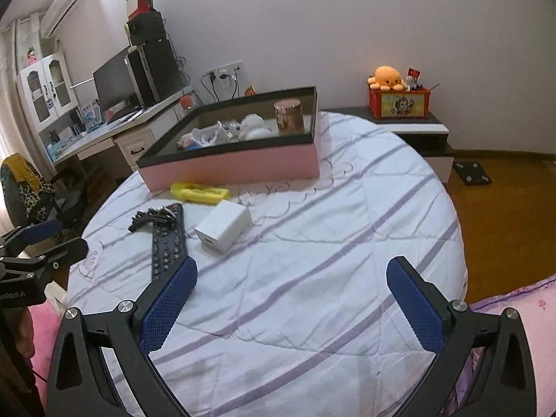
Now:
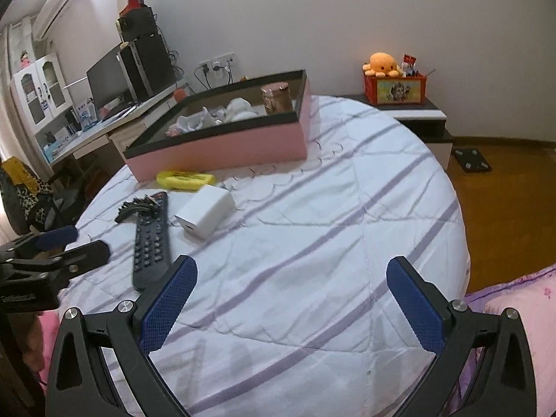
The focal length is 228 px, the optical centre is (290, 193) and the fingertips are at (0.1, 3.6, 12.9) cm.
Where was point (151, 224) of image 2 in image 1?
[169, 235]
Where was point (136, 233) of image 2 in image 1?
[153, 243]
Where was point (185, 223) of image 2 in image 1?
[204, 237]
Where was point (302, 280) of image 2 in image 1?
[319, 293]
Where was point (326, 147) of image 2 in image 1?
[337, 167]
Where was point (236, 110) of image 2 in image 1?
[250, 127]
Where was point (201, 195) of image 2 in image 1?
[220, 211]
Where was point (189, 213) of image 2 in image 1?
[209, 227]
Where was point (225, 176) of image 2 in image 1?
[240, 191]
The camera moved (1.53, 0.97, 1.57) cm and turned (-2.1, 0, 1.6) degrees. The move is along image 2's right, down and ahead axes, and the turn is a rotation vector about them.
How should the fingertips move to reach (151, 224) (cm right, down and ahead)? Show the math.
Same point in image 1: (169, 235)
Lens distortion: too large to triangulate
Depth by eye ~ 21.4 cm
Right of the camera ~ -15.1 cm
Down from the camera ~ 3.3 cm
Offset = (right, down, depth) - fingertips = (-15.1, 3.3, 21.4) - (0.1, 3.6, 12.9) = (-15.2, -0.3, 8.5) cm
Between the fingers? no
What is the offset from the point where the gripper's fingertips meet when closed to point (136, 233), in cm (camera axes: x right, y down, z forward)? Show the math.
Same point in image 1: (153, 243)
Lens distortion: too large to triangulate
Depth by eye ~ 20.7 cm
Right of the camera ~ -16.9 cm
Down from the camera ~ 4.4 cm
Offset = (right, down, depth) - fingertips = (-16.9, 4.4, 20.7) - (0.1, 3.6, 12.9) = (-17.0, 0.8, 7.8) cm
Between the fingers? no
